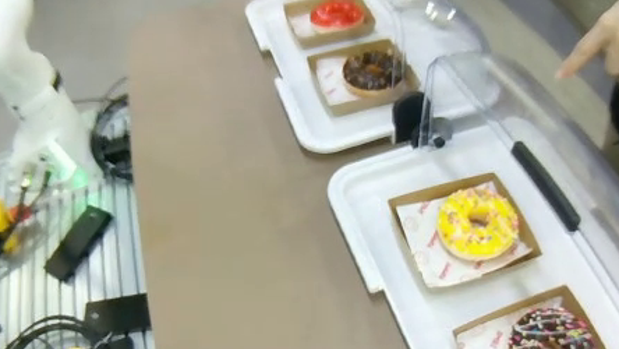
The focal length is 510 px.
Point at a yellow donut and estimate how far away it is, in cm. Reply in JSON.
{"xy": [477, 219], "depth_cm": 56.5}
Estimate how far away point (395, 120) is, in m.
0.656
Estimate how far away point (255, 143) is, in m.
0.715
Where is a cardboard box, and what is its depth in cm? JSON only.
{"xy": [297, 11], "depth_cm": 86.8}
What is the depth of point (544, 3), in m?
2.398
